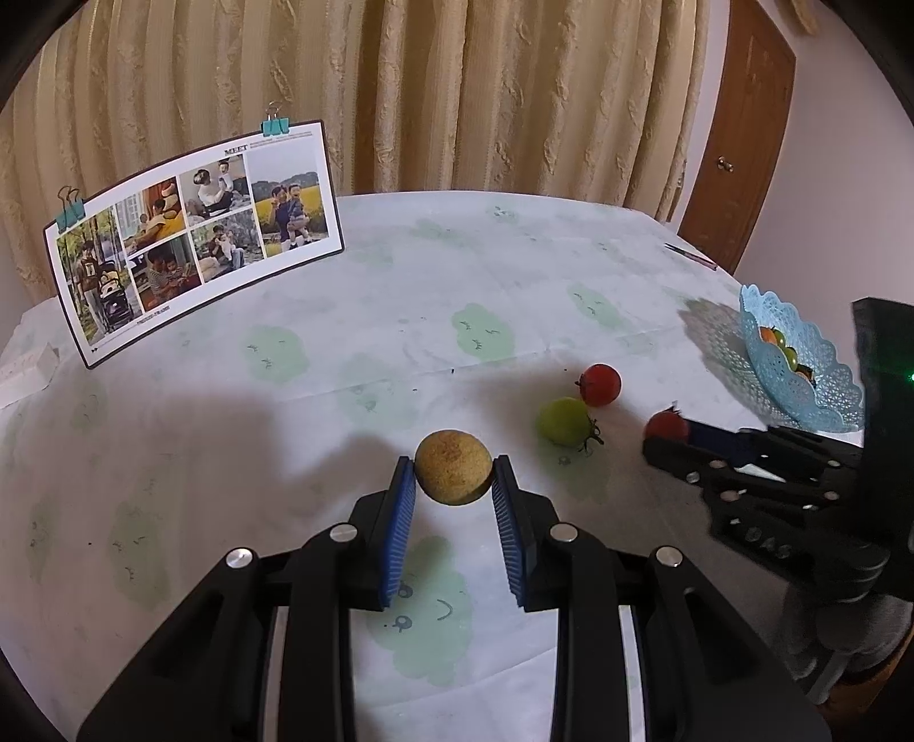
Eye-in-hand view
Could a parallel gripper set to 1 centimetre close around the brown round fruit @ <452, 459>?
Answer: No.
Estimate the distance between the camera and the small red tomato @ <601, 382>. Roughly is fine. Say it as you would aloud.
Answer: Twenty-one centimetres.
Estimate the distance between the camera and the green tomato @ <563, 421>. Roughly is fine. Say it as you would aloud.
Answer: Eighteen centimetres.
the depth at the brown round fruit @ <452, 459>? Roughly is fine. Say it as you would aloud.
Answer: Eleven centimetres.
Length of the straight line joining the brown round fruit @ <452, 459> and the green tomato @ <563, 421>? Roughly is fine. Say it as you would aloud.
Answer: Nine centimetres.
